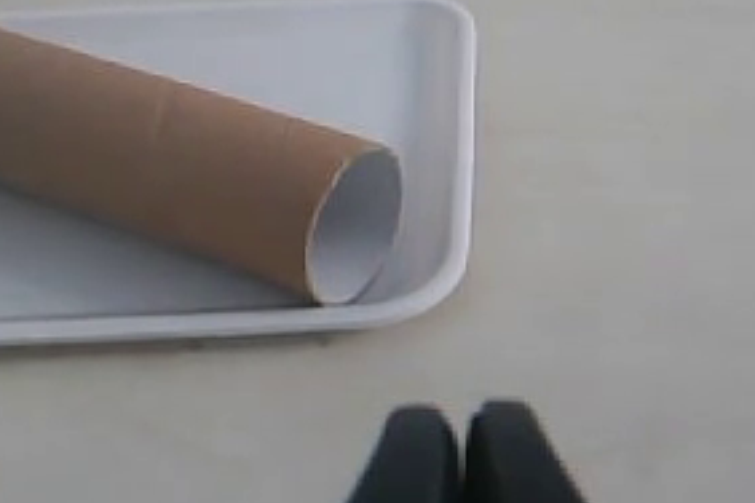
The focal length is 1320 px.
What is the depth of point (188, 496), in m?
0.348
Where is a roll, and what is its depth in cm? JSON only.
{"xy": [279, 196], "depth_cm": 37.4}
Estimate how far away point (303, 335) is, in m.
0.397
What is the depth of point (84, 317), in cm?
40.8
